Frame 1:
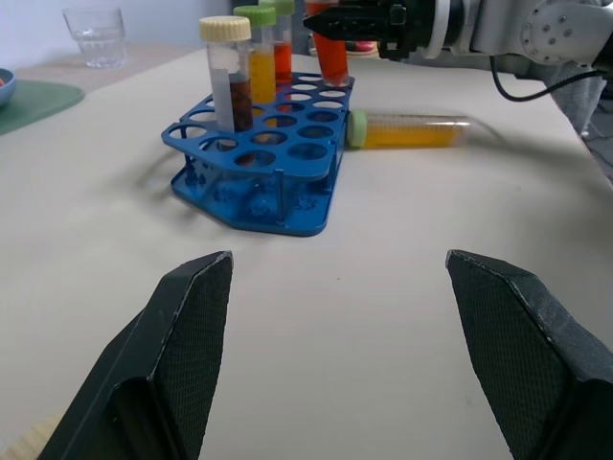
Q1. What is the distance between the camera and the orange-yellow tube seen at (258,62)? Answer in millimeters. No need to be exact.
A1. Estimated at 328mm.

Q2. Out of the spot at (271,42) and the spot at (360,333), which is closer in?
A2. The spot at (360,333) sits closer.

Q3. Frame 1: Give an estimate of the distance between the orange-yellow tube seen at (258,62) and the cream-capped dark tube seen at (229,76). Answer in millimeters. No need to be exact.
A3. About 76mm apart.

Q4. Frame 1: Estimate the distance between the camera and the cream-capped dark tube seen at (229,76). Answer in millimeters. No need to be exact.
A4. About 264mm from the camera.

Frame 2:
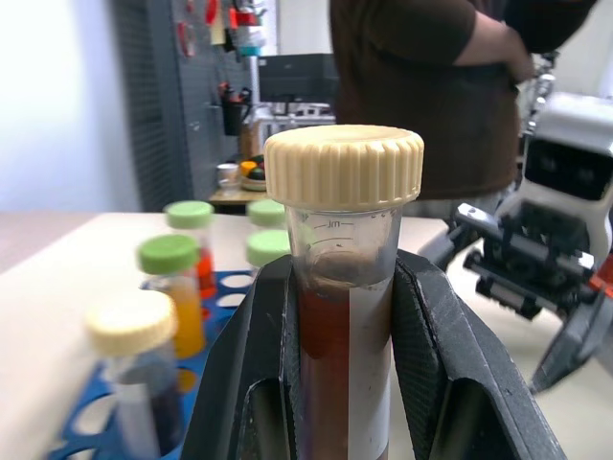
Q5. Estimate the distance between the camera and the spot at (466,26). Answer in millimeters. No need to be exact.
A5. Approximately 582mm.

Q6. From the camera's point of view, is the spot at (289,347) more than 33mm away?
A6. yes

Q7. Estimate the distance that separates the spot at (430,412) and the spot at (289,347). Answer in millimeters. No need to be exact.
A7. 26mm or so.

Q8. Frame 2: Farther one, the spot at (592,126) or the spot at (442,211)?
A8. The spot at (442,211) sits farther back.

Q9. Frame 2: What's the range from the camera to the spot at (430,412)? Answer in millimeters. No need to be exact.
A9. Somewhere near 61mm.

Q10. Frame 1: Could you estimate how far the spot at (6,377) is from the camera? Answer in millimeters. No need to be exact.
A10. I'd say 174mm.

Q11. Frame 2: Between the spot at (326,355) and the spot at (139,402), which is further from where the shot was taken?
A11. The spot at (139,402) lies farther out.

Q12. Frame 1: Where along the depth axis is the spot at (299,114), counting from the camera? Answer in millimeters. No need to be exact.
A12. 322mm.

